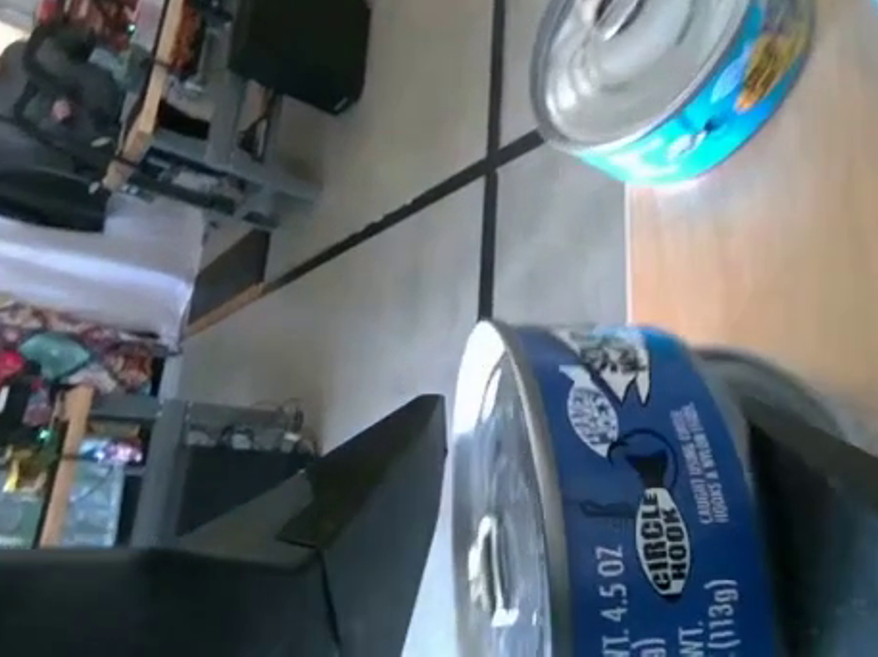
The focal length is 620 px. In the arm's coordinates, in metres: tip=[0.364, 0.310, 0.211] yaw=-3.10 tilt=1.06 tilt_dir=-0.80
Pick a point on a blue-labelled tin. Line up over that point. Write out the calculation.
Blue-labelled tin: pixel (671, 50)
Where the gripper would land: (794, 459)
Error right in the picture ≈ 0.001 m
Error up in the picture ≈ 0.105 m
Picture right, in the arm's axes = (cos(yaw), sin(yaw)) = (cos(-3.10), sin(-3.10)) = (-0.999, -0.042)
Picture up, in the arm's axes = (-sin(yaw), cos(yaw)) = (0.042, -0.999)
Move = error right · picture right + error up · picture up = 0.001 · (-0.999, -0.042) + 0.105 · (0.042, -0.999) = (0.003, -0.105) m
Target = tip + move = (0.364, 0.310) + (0.003, -0.105) = (0.367, 0.205) m
Distance to move = √(0.003² + (-0.105)²) = 0.105 m
Lined up to begin with (within 0.02 m)? 0.105 ≥ 0.02, so no
